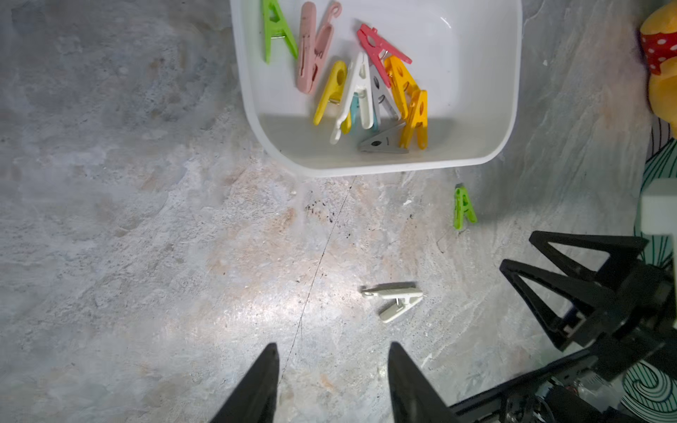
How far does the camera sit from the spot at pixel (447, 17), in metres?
Looks like 0.26 m.
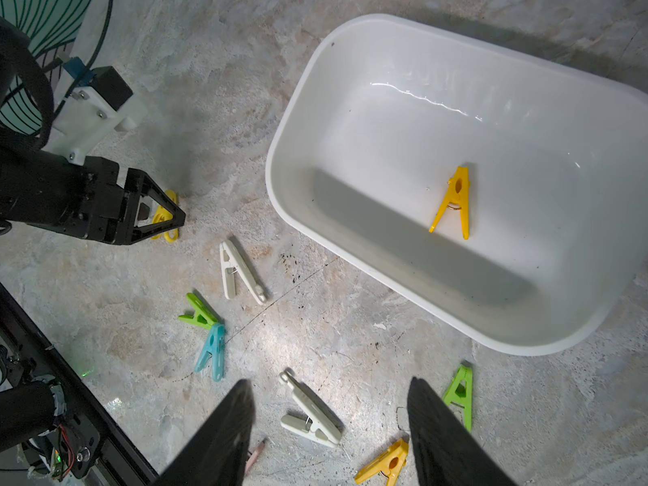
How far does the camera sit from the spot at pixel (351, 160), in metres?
Looks like 0.27 m.
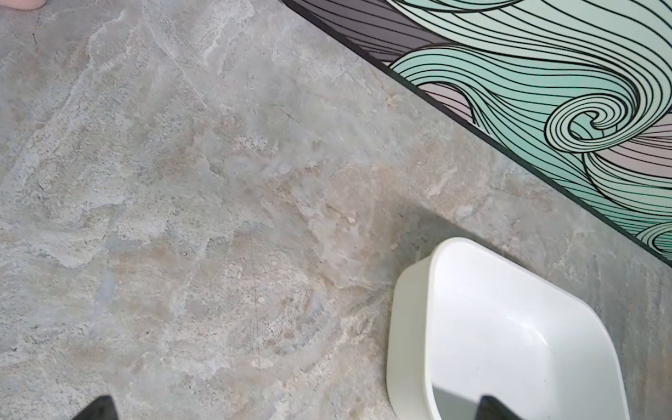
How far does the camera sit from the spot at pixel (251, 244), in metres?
Looks like 0.31 m.
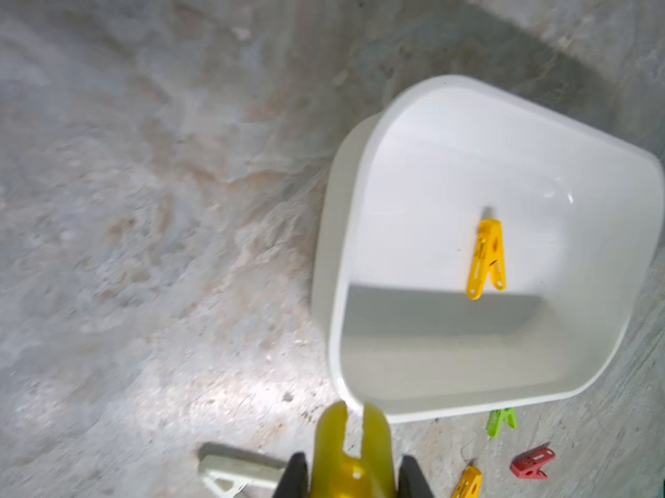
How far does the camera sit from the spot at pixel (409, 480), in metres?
Looks like 0.08 m.
